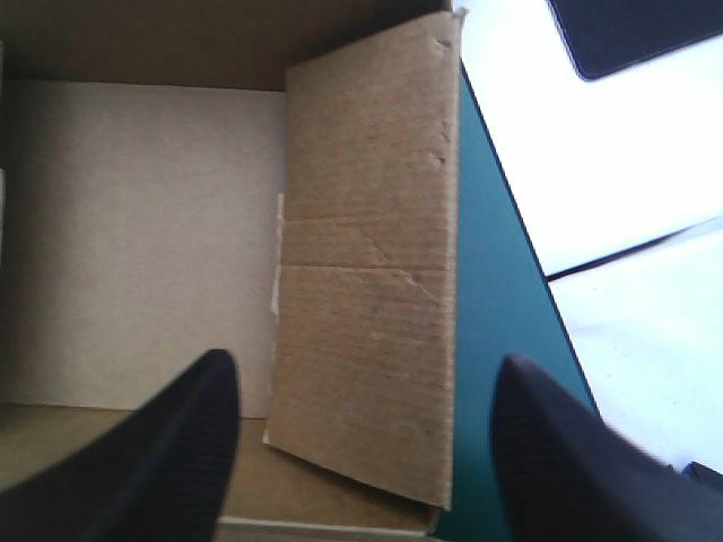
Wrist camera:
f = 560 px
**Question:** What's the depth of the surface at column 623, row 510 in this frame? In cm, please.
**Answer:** 6.7 centimetres

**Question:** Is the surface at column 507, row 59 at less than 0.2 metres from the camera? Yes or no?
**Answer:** No

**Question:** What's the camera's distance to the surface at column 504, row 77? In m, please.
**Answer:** 0.350 metres

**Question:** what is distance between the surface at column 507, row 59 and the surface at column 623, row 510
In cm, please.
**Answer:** 32.5 centimetres

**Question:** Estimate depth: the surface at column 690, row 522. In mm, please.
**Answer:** 64 millimetres

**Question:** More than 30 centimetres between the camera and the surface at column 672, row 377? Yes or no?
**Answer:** Yes

